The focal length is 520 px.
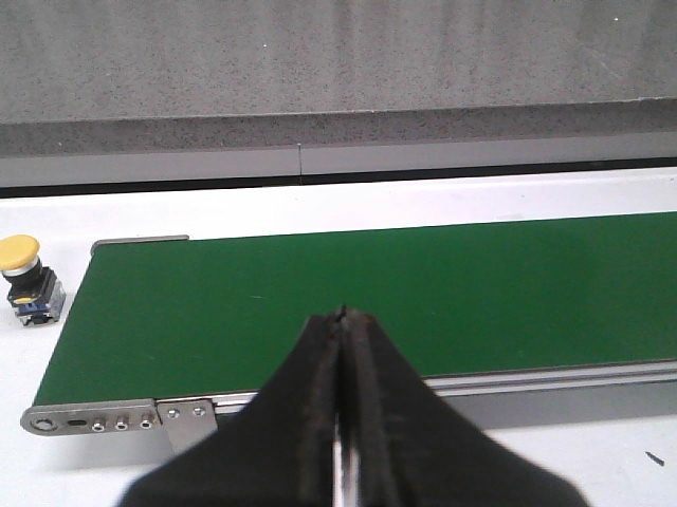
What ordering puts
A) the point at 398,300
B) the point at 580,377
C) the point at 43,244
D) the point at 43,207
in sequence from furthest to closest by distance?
the point at 43,207, the point at 43,244, the point at 398,300, the point at 580,377

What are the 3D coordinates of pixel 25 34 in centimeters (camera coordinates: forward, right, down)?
(71.4, -42.8, -26.8)

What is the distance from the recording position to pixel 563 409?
39.2 centimetres

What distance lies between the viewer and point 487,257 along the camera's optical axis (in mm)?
419

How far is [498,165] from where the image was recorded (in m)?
0.625

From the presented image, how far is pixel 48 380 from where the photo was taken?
0.333 m

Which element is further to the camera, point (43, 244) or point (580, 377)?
point (43, 244)

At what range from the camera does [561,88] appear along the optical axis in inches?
23.19

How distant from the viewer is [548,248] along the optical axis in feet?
1.397

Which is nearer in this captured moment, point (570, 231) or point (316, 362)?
point (316, 362)

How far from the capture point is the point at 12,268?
410 millimetres

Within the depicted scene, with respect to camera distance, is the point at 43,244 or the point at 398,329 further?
the point at 43,244

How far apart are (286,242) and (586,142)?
1.292 ft

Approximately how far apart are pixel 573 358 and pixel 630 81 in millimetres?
405

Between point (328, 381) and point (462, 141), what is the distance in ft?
1.759

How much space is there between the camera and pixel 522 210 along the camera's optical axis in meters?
0.576

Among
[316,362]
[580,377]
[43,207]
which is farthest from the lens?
[43,207]

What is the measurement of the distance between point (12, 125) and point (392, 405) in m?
0.581

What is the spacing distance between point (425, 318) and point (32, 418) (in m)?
0.258

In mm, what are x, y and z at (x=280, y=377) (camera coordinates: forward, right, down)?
(88, -10, 25)

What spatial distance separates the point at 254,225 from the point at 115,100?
0.660 feet

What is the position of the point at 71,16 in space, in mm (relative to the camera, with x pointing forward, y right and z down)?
(764, -392, -313)

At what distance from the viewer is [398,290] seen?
391 millimetres
